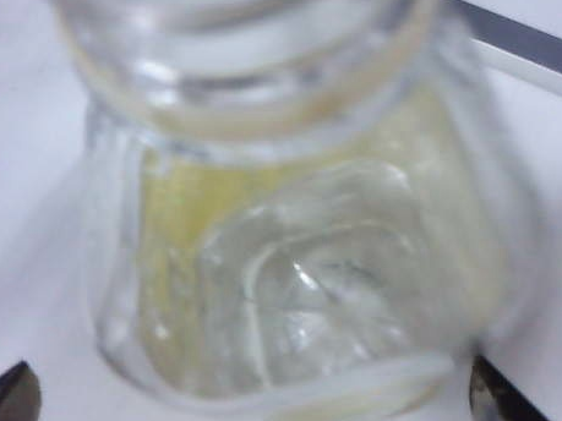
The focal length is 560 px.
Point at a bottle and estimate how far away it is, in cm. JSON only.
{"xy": [278, 175], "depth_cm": 20.7}
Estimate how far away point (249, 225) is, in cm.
19.7
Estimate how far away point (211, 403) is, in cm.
17.7
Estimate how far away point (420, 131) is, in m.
0.213
